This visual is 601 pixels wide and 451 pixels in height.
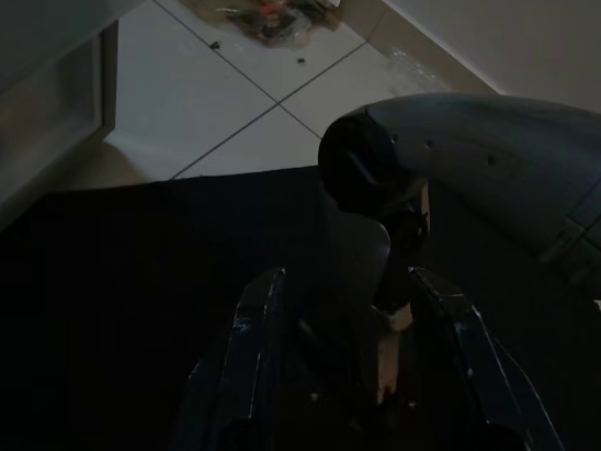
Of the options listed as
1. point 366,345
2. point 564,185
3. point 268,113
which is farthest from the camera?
point 268,113

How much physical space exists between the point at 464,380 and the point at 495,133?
0.762ft

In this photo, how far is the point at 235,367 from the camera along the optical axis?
74mm

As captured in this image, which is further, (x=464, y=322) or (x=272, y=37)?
(x=272, y=37)

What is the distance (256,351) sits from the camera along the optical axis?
77mm

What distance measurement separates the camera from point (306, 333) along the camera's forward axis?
0.585m

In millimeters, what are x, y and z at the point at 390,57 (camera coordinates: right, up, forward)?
(204, 377, 982)

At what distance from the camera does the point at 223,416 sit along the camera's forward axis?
6.6 centimetres

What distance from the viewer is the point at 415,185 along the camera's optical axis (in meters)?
0.353

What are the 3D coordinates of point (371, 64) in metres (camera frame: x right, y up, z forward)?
(0.157, 0.356, 0.966)

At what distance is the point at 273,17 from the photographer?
0.884 m

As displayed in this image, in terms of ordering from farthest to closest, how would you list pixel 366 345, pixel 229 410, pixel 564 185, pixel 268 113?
pixel 268 113 > pixel 366 345 > pixel 564 185 > pixel 229 410

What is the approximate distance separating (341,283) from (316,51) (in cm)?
62.7

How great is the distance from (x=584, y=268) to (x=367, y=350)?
28.6 centimetres

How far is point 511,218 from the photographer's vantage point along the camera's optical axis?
266mm

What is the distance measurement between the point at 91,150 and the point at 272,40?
1.467 ft

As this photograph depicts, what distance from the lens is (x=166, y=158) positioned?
2.210 ft

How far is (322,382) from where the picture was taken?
1.833 ft

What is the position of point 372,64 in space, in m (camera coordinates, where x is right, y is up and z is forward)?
(0.159, 0.356, 0.967)

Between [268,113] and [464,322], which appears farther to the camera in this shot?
[268,113]

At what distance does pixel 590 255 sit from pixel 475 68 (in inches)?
31.91

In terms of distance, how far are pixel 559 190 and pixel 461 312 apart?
19.0 cm

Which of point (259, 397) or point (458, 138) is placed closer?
point (259, 397)
